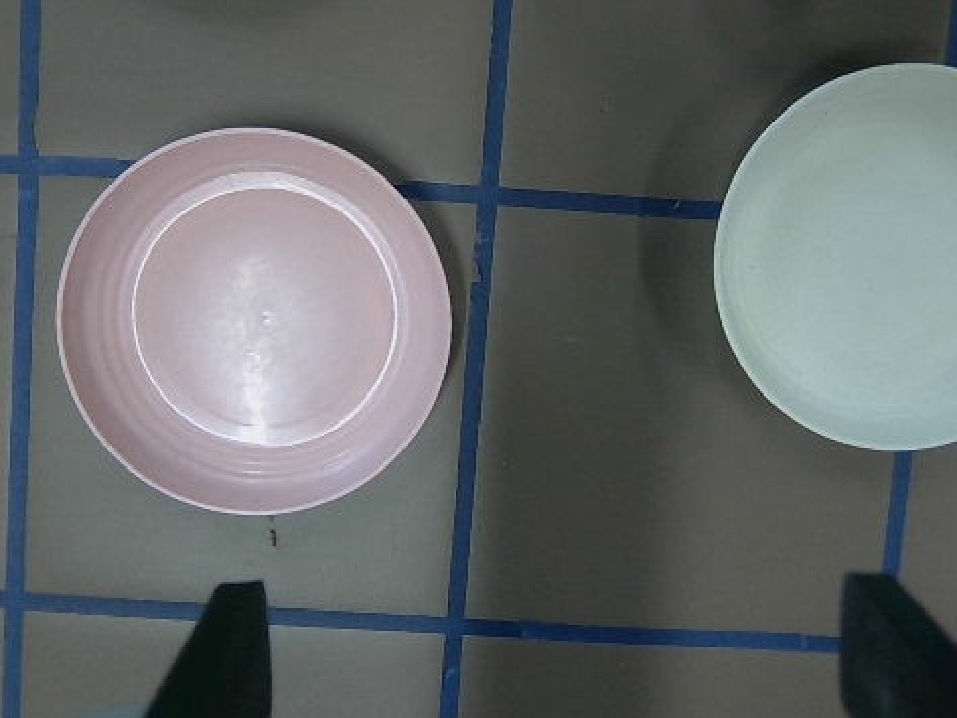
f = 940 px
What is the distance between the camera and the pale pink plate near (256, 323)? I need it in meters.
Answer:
0.509 m.
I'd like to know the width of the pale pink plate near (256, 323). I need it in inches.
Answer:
8.0 in.
